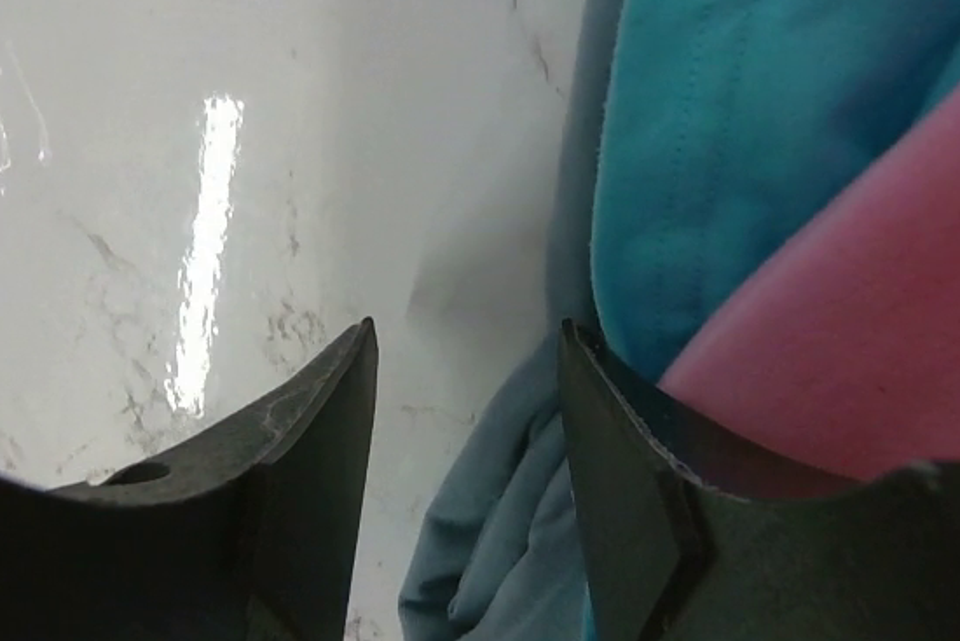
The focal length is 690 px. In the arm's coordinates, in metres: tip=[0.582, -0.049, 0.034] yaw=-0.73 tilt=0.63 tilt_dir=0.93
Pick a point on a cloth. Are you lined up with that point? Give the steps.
Cloth: at (871, 351)
Spot straight below the gripper: (471, 317)
Error right in the image ≈ 0.067 m
Error up in the image ≈ 0.014 m, ignoring height (the point only appears below the landing spot because of the viewpoint)
Image right, in the arm's axes = (cos(yaw), sin(yaw)) = (cos(-0.73), sin(-0.73)) = (0.745, -0.667)
Image up, in the arm's axes = (-sin(yaw), cos(yaw)) = (0.667, 0.745)
Move = error right × image right + error up × image up = 0.067 × (0.745, -0.667) + 0.014 × (0.667, 0.745) = (0.059, -0.034) m
Goal = tip + move = (0.582, -0.049) + (0.059, -0.034) = (0.641, -0.083) m
Distance to move = √(0.059² + (-0.034)²) = 0.068 m
Lined up (within 0.02 m)? 0.068 ≥ 0.02, so no
